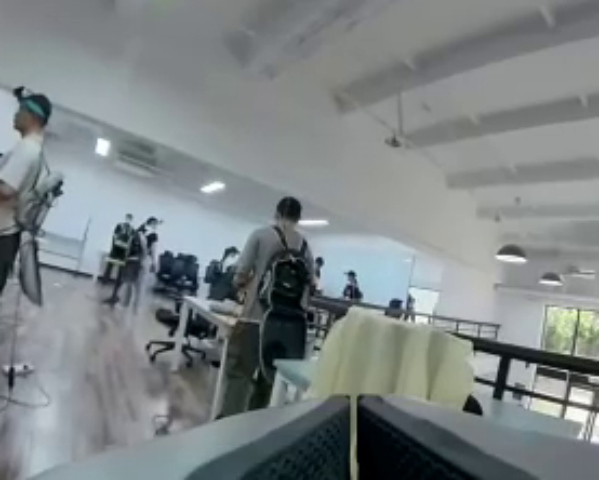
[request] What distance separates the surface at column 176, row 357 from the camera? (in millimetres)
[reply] around 3117 mm
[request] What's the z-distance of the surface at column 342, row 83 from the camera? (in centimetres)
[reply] around 409.5 cm
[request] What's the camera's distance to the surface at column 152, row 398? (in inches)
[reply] around 95.2 in
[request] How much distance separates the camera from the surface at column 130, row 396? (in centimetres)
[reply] around 234.2 cm
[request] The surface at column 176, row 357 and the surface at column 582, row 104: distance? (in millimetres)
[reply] around 5460 mm
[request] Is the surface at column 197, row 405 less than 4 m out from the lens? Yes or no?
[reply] yes
